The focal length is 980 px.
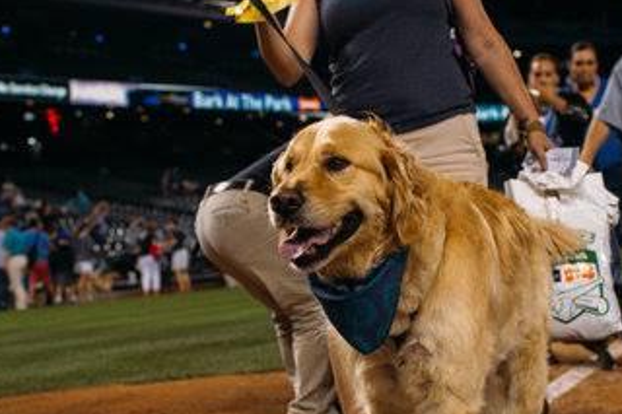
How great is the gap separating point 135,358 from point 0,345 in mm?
3640

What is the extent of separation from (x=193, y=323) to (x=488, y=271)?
10756 millimetres

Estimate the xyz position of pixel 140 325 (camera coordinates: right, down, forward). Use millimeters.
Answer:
(-2398, 1672, 13741)

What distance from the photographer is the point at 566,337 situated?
15.8ft

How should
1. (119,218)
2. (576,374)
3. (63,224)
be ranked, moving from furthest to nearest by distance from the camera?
(119,218), (63,224), (576,374)

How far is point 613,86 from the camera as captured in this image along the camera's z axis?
6.92 metres

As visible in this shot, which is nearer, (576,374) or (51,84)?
(576,374)

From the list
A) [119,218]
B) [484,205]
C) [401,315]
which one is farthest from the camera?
[119,218]

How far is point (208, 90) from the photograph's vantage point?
4433cm

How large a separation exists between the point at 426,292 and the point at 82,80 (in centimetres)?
3949

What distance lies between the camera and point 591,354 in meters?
6.87

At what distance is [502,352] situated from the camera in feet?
10.2

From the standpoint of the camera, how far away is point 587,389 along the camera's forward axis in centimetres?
560

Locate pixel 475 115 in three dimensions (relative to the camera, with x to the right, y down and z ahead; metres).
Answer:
(0.65, -0.36, 3.91)

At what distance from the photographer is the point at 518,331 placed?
10.4 feet

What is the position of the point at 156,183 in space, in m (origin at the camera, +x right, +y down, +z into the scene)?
(-6.97, -1.05, 44.17)

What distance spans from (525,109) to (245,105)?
41985 millimetres

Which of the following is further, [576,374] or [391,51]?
[576,374]

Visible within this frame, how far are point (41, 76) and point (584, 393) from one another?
1439 inches

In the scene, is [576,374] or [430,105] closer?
[430,105]

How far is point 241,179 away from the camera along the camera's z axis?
13.8 feet

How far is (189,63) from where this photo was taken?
4716 cm

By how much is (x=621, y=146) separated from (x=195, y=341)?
5.00 metres
